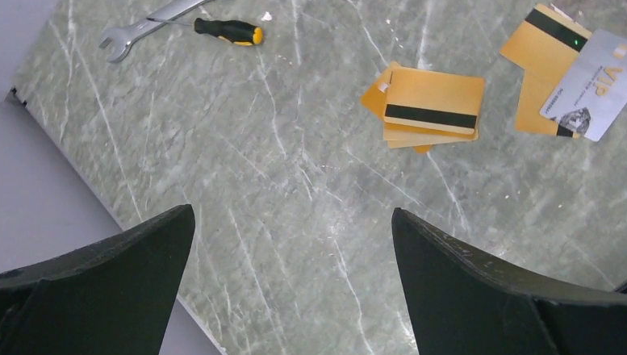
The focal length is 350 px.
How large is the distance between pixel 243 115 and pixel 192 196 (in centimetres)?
11.9

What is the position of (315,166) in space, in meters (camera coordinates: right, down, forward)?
(0.001, -0.012, 0.383)

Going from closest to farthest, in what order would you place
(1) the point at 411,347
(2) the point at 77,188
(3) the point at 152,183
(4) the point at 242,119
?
1. (1) the point at 411,347
2. (4) the point at 242,119
3. (3) the point at 152,183
4. (2) the point at 77,188

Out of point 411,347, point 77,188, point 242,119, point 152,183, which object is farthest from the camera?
point 77,188

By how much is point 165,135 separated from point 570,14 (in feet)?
1.462

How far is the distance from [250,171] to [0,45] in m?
0.406

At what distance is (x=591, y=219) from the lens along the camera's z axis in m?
0.316

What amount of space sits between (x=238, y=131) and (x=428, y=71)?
21.7 cm

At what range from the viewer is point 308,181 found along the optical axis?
0.386 metres

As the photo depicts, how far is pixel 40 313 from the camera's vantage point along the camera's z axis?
0.208 feet

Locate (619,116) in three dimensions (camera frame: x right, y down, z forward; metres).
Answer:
(0.267, -0.053, 0.307)

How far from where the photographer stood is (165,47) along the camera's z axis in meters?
0.430

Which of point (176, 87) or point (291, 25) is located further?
point (176, 87)

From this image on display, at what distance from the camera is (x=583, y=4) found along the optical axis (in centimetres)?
31.1

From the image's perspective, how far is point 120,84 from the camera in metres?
0.451

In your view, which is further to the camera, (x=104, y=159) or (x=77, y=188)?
(x=77, y=188)

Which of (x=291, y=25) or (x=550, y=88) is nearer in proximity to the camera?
(x=550, y=88)

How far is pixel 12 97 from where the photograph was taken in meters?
0.531

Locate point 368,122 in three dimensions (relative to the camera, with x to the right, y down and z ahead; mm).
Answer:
(57, -58, 366)

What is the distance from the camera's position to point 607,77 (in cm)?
30.7

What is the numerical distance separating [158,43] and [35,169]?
0.251 m

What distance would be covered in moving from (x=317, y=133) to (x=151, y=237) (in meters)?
0.286

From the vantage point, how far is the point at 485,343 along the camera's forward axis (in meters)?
0.074
